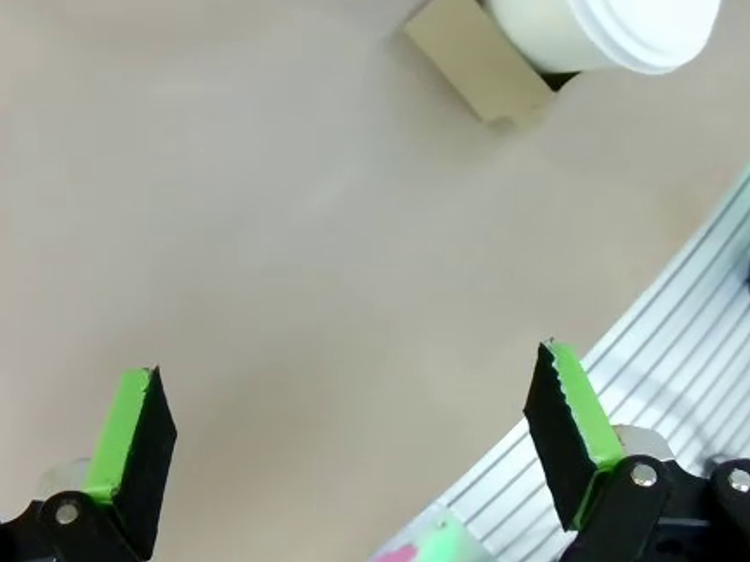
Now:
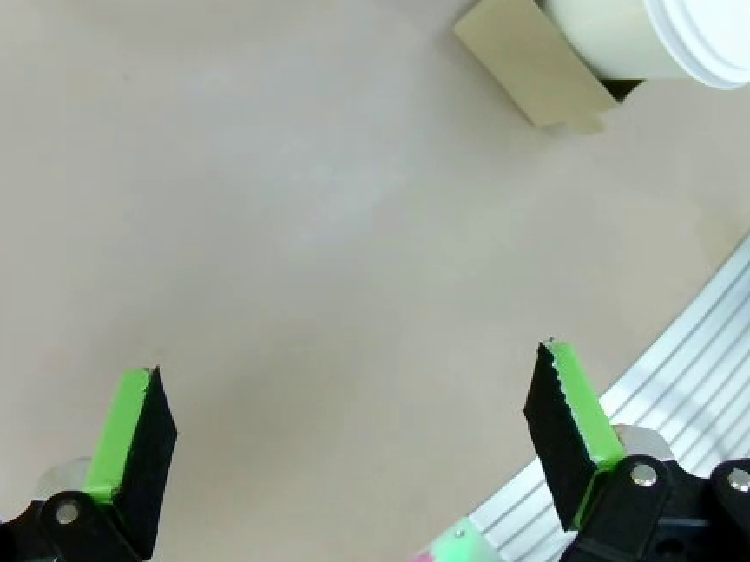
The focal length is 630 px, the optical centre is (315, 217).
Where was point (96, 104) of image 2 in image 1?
[72, 119]
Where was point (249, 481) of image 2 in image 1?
[228, 472]
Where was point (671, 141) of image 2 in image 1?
[625, 132]
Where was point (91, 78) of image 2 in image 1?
[66, 95]
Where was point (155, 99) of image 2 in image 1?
[126, 112]
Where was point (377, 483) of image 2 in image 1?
[352, 471]
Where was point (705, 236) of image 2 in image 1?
[665, 223]
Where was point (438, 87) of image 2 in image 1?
[393, 90]
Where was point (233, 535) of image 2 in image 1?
[215, 525]
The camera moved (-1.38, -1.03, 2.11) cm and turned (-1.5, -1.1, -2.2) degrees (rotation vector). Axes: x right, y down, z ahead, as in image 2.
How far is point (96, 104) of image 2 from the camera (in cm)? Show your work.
Same point in image 1: (72, 119)
Lens distortion: too large to triangulate
Depth by eye ~ 33.8 cm
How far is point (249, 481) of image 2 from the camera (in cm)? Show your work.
Same point in image 1: (228, 472)
Lens distortion: too large to triangulate
Depth by eye ~ 35.4 cm
